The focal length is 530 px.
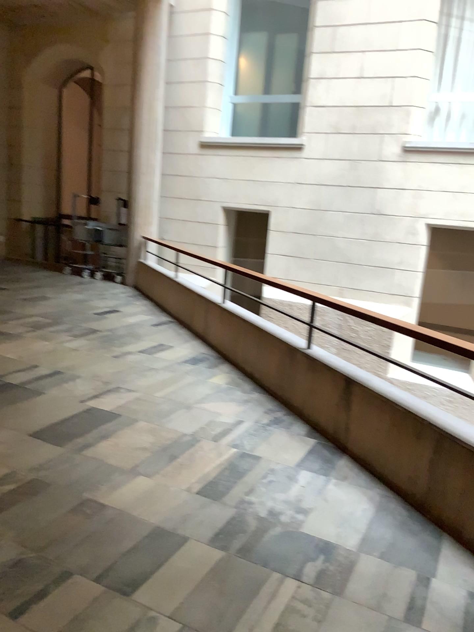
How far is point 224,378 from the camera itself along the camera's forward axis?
477 cm

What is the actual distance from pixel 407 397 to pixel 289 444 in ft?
2.97

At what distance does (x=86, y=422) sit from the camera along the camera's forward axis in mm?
3561

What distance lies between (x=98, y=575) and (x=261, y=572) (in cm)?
67

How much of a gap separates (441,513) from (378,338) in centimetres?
109

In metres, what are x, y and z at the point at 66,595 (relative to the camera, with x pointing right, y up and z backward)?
(-0.66, -1.08, -2.02)

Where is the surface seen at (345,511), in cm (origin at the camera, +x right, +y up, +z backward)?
(56, -103, -275)

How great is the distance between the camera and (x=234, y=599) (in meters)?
2.05

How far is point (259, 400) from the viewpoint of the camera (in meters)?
4.27

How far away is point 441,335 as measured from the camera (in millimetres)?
2859

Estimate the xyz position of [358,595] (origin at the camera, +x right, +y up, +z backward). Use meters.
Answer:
(0.49, -1.14, -2.14)

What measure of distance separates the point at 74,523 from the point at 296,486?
47.4 inches

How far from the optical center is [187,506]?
2672 millimetres

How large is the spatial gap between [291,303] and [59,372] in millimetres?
2084

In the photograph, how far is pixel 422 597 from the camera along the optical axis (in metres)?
2.16

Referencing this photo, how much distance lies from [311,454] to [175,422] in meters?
0.97

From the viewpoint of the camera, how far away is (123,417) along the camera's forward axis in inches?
146

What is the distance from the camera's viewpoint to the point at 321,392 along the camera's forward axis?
3.76 meters
